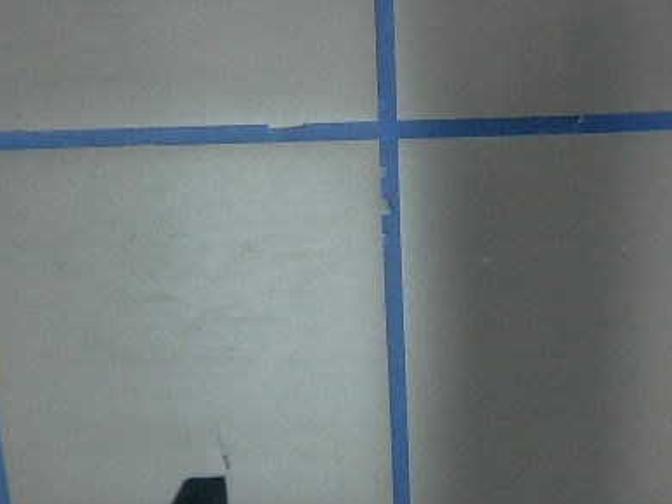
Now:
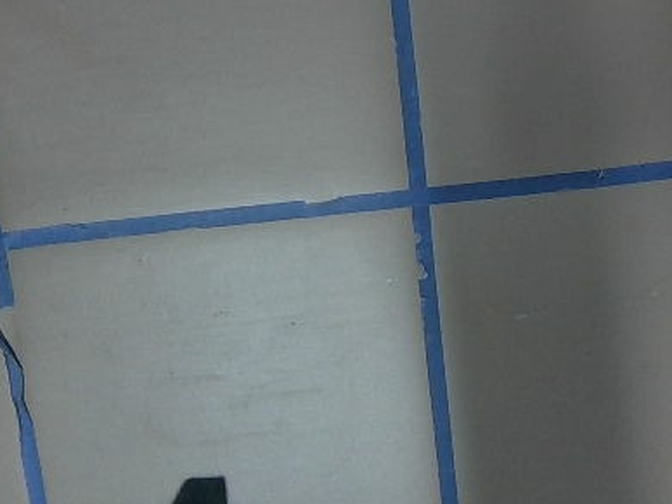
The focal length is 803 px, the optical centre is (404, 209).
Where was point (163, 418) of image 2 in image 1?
[114, 335]
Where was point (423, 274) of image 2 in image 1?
[387, 210]
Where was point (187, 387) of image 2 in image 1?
[140, 306]
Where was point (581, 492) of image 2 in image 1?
[530, 439]
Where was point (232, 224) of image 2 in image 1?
[192, 143]
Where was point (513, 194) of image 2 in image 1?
[486, 134]
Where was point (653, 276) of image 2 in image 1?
[624, 229]
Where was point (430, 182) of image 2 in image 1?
[400, 115]
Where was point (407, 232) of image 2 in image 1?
[373, 166]
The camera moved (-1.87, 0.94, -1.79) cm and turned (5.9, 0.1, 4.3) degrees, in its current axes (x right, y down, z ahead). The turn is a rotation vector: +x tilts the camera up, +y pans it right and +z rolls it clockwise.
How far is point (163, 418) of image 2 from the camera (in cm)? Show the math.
Same point in image 1: (114, 335)
Lens distortion: small
Without the rotation = (114, 335) rotated by (-5.9, -0.1, -4.3) degrees = (119, 444)
Disparity in x = 119 - 163 = -44 px
Pixels from centre = 119 - 404 = -285 px
Depth = (focal length · move right - pixels from centre · move ahead) / disparity = (803 · (-1.87) - (-285) · (-1.79)) / (-44) = (-1501.61 - 510.15) / (-44) = -2011.76 / (-44) = 45.7 cm
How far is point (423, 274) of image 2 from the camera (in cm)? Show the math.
Same point in image 1: (387, 210)
Lens distortion: small
Without the rotation = (387, 210) rotated by (-5.9, -0.1, -4.3) degrees = (389, 294)
Disparity in x = 389 - 423 = -34 px
Pixels from centre = 389 - 404 = -15 px
Depth = (focal length · move right - pixels from centre · move ahead) / disparity = (803 · (-1.87) - (-15) · (-1.79)) / (-34) = (-1501.61 - 26.85) / (-34) = -1528.46 / (-34) = 45.0 cm
